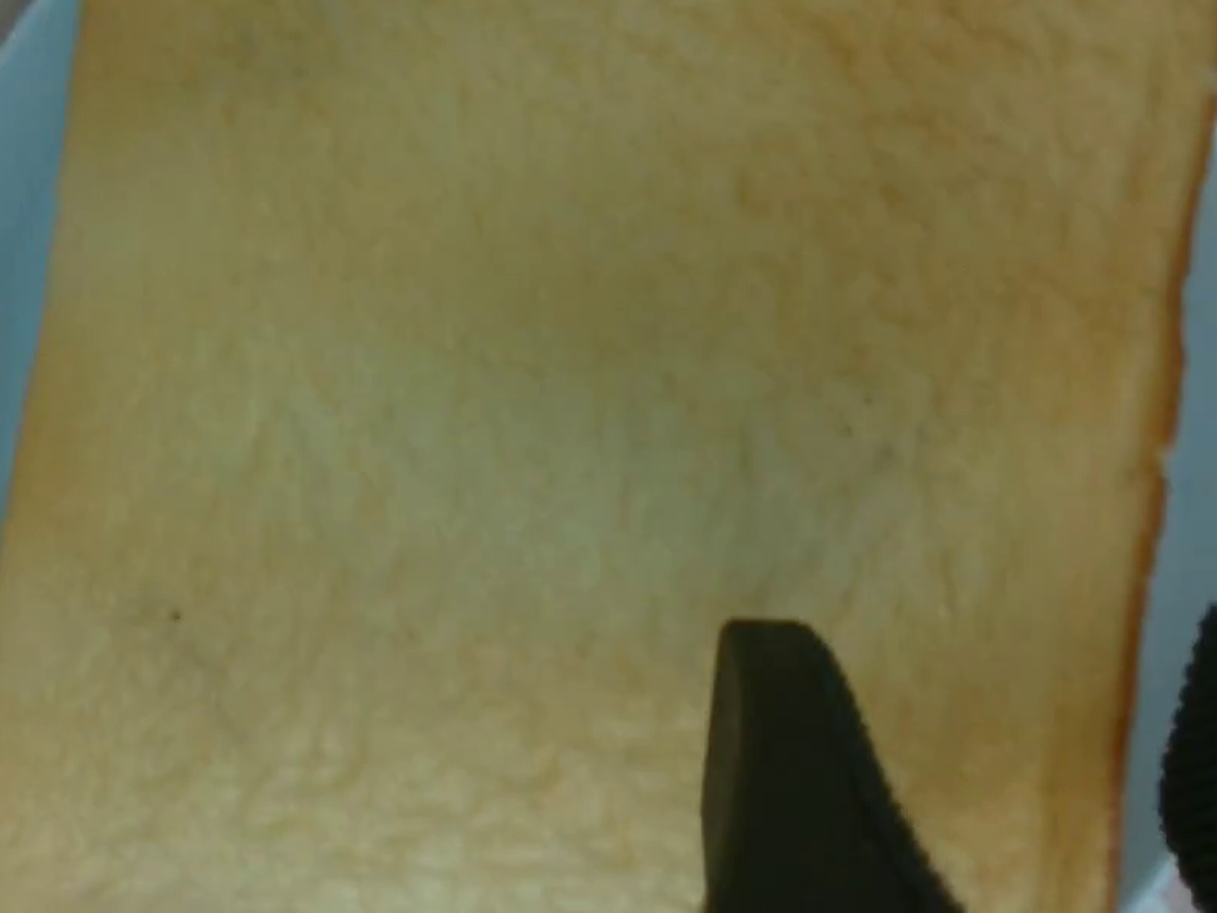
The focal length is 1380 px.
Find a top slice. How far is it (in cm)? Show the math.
Location: (550, 348)
Edges: (35, 371), (1162, 485)
Size in pixels = √((1162 − 35)² + (485 − 371)²) = 1133 px
Physical size ≈ 13.4 cm
Depth = focal length × physical size ÷ size in pixels = 1380 × 13.4 ÷ 1133 = 16.3 cm
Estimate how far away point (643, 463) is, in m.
0.164
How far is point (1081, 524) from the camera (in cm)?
15.9
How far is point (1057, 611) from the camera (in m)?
0.158
